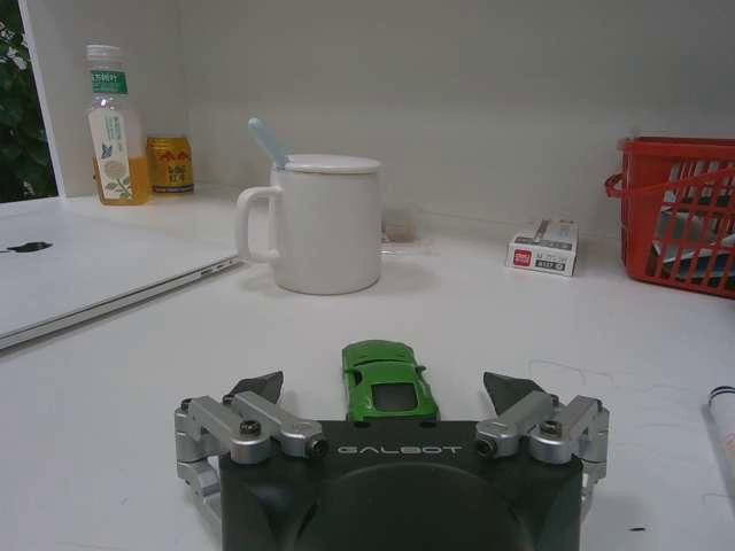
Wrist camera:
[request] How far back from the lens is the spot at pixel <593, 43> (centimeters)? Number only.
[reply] 48.4
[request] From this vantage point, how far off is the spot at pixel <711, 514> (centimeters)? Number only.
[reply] 15.9
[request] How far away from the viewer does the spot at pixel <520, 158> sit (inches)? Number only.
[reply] 21.8
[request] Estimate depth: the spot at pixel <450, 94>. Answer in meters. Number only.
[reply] 0.575
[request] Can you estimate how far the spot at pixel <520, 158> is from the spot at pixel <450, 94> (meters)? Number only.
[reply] 0.122
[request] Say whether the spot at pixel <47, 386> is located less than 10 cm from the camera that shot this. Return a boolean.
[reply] false
